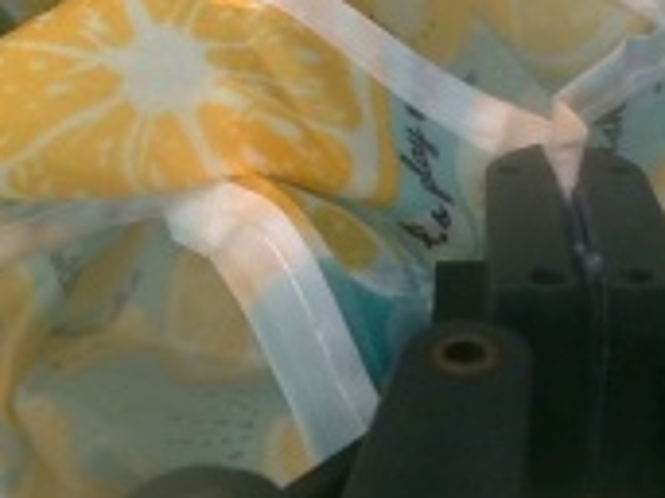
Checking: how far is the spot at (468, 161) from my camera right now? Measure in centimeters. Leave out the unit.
12.4

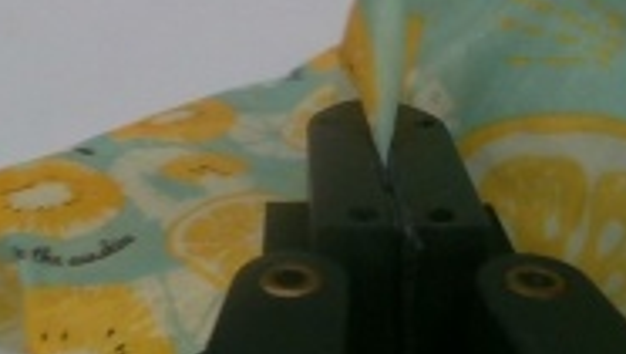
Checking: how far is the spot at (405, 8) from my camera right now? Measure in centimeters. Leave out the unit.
12.2

